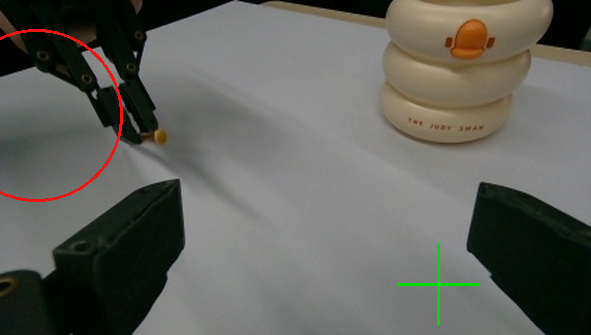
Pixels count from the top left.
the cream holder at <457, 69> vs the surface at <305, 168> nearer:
The cream holder at <457, 69>
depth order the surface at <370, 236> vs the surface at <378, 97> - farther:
The surface at <378, 97>
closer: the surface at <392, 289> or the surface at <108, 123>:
The surface at <392, 289>
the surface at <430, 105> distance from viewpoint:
22.2cm
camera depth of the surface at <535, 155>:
22.0cm
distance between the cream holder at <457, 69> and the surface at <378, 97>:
10.8cm
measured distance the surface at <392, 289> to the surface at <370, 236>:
3.4cm
